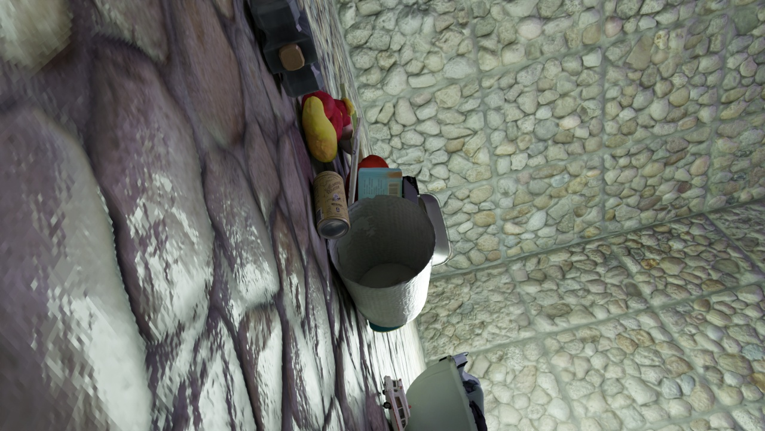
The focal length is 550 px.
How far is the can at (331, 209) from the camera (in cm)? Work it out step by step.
Edges: (327, 170), (334, 239)
Real span ≈ 8.2 cm
Apparent span = √((334 - 327)² + (239 - 170)²) = 69 px
Distance from the camera = focal length × real span / apparent span = 550 × 8.2 / 69 = 65.4 cm
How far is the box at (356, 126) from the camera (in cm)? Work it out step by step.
Edges: (344, 83), (357, 156)
Real span ≈ 15.7 cm
Apparent span = √((357 - 344)² + (156 - 83)²) = 74 px
Distance from the camera = focal length × real span / apparent span = 550 × 15.7 / 74 = 116.7 cm
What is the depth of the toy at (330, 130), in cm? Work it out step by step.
Edges: (323, 91), (323, 163)
Real span ≈ 9.7 cm
Apparent span = 163 - 91 = 72 px
Distance from the camera = focal length × real span / apparent span = 550 × 9.7 / 72 = 74.1 cm
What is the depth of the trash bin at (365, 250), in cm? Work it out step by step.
Edges: (381, 195), (382, 327)
Real span ≈ 17.8 cm
Apparent span = √((382 - 381)² + (327 - 195)²) = 132 px
Distance from the camera = focal length × real span / apparent span = 550 × 17.8 / 132 = 74.2 cm
